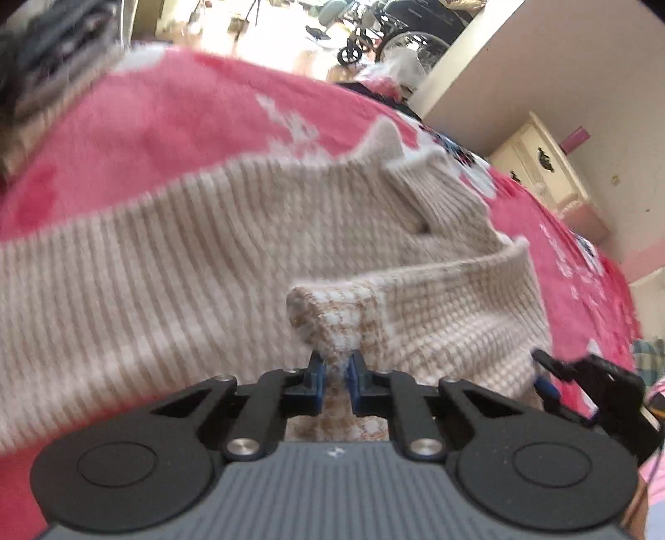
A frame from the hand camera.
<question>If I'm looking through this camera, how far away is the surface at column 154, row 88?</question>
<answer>0.286 meters, roughly.</answer>
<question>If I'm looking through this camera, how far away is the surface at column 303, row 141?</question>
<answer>0.335 meters, roughly.</answer>
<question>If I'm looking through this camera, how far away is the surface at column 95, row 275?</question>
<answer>0.182 meters, roughly.</answer>
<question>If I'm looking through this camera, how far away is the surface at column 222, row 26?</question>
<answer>1.390 meters, roughly.</answer>
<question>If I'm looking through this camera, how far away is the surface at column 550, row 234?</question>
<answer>0.562 meters, roughly.</answer>
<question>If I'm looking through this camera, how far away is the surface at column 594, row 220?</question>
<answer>0.933 meters, roughly.</answer>
